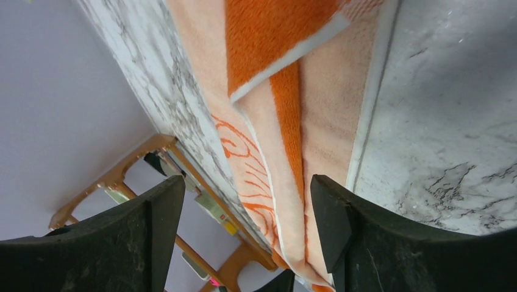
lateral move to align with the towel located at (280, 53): right by 0.6 inches
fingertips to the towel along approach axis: 0.9 inches
